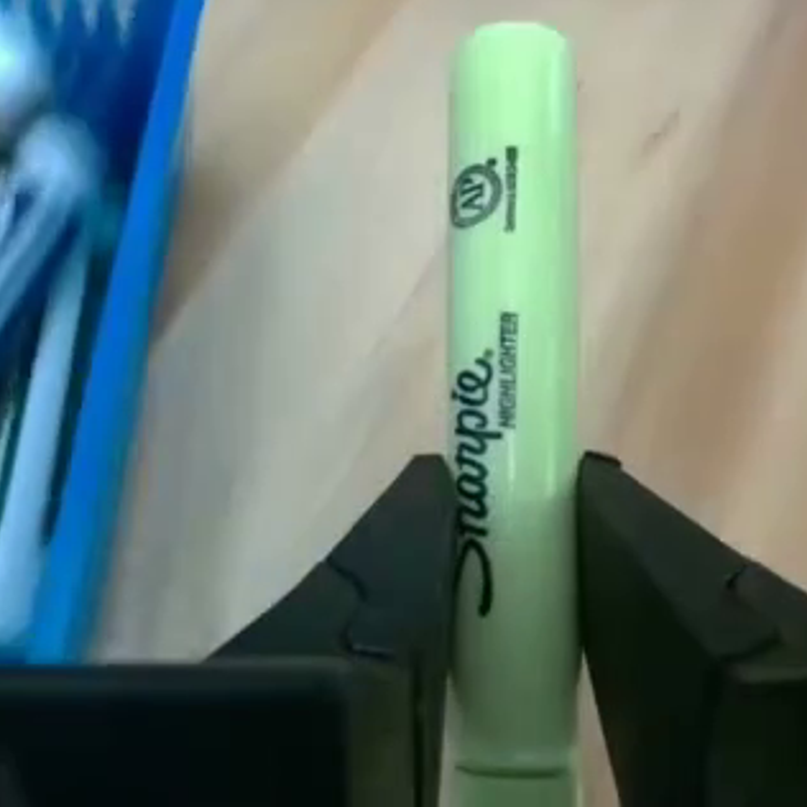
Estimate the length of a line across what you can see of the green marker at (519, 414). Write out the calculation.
Physical size ≈ 1.5 cm
Edge pixels: (450, 414), (575, 414)
Size in the image = 575 − 450 = 125 px
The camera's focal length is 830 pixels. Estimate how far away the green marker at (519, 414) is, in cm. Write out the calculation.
Depth = focal length × physical size / size in the image = 830 × 1.5 / 125 = 10.0 cm
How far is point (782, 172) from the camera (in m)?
0.209
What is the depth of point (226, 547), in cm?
16.0
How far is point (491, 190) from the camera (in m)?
0.106
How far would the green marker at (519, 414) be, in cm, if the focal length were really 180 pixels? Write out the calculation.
Depth = focal length × physical size / size in the image = 180 × 1.5 / 125 = 2.2 cm
